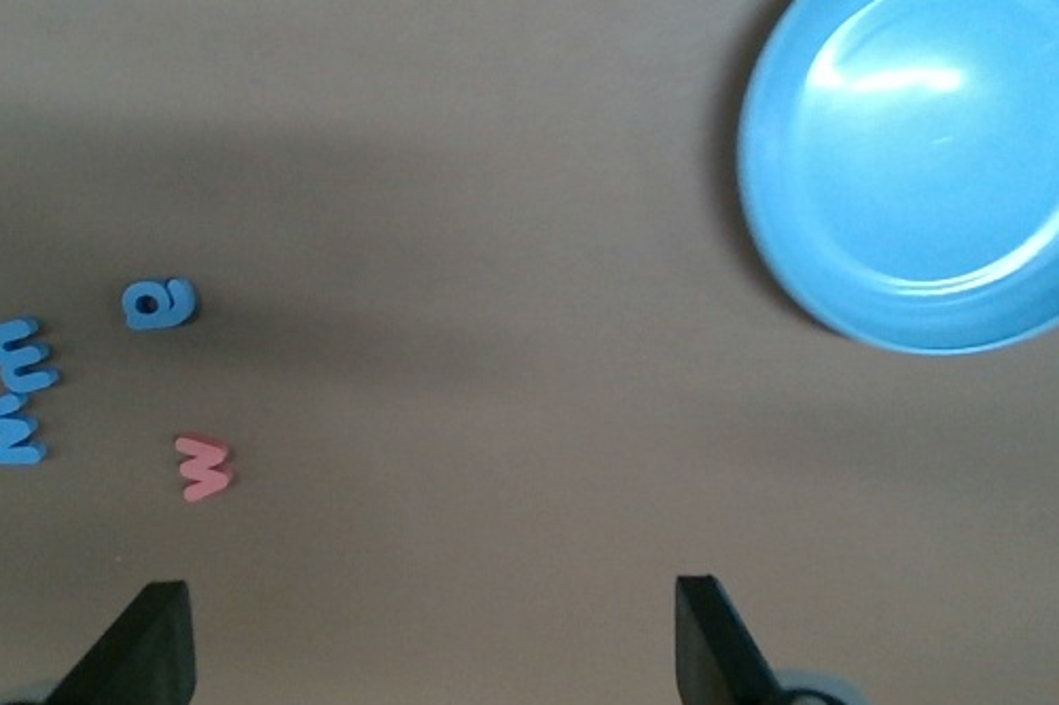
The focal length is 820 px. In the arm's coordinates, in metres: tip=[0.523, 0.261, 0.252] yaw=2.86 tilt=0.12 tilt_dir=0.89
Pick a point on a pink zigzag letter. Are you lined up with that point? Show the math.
Pink zigzag letter: at (210, 452)
Where the gripper would land: (484, 302)
Gap right in the image ≈ -0.141 m
Gap up in the image ≈ -0.076 m
Image right, in the arm's axes = (cos(yaw), sin(yaw)) = (cos(2.86), sin(2.86)) = (-0.961, 0.278)
Image up, in the arm's axes = (-sin(yaw), cos(yaw)) = (-0.278, -0.961)
Move = gap right × image right + gap up × image up = -0.141 × (-0.961, 0.278) + (-0.076) × (-0.278, -0.961) = (0.157, 0.034) m
Target = tip + move = (0.523, 0.261) + (0.157, 0.034) = (0.680, 0.295) m
Length of the move = √(0.157² + 0.034²) = 0.161 m
Lined up (within 0.02 m)? 0.161 ≥ 0.02, so no
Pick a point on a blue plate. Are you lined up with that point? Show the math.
Blue plate: at (954, 128)
Where the gripper would land: (484, 302)
Gap right in the image ≈ 0.218 m
Gap up in the image ≈ 0.083 m
Image right, in the arm's axes = (cos(yaw), sin(yaw)) = (cos(2.86), sin(2.86)) = (-0.961, 0.278)
Image up, in the arm's axes = (-sin(yaw), cos(yaw)) = (-0.278, -0.961)
Move = gap right × image right + gap up × image up = 0.218 × (-0.961, 0.278) + 0.083 × (-0.278, -0.961) = (-0.233, -0.019) m
Target = tip + move = (0.523, 0.261) + (-0.233, -0.019) = (0.290, 0.242) m
Length of the move = √((-0.233)² + (-0.019)²) = 0.234 m
Lined up (within 0.02 m)? 0.234 ≥ 0.02, so no
